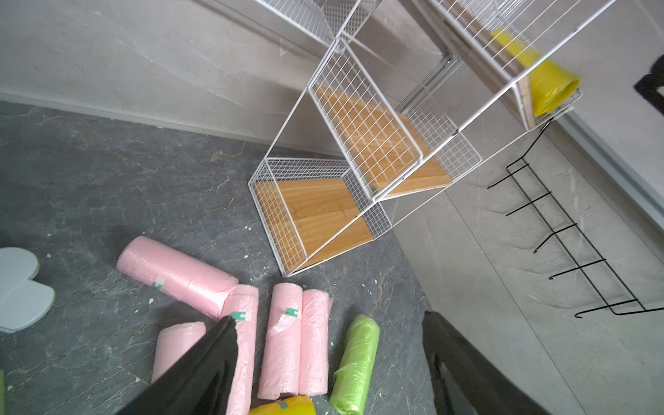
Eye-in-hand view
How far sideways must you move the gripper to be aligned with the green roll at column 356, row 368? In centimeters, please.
About 3.9cm right.
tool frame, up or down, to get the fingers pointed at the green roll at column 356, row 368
The gripper should go down.
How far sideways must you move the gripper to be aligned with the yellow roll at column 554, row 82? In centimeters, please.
About 27.7cm right.
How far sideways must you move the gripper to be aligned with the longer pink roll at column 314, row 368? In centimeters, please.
About 2.3cm left.
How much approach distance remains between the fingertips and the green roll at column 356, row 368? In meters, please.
Around 0.151m to go.
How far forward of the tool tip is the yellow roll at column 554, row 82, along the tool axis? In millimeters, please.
About 255mm.
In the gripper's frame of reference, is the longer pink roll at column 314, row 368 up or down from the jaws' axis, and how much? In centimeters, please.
Move the gripper 26.3cm down.
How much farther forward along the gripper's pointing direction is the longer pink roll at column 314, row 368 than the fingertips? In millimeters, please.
Estimated 131mm.
